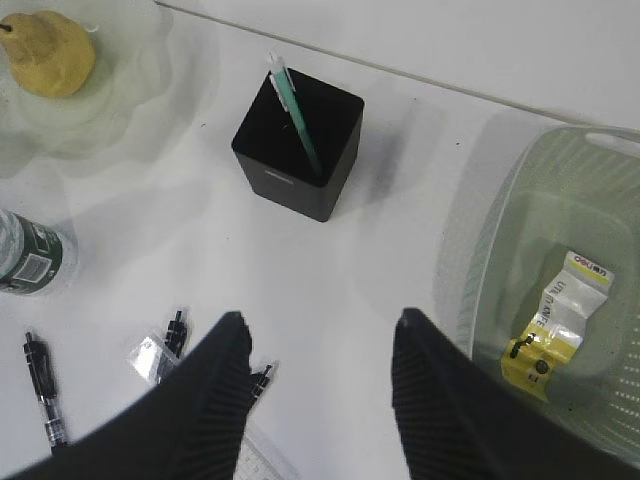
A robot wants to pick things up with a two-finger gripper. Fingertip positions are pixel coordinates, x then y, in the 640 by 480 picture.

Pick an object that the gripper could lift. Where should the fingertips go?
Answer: [[520, 284], [596, 328]]

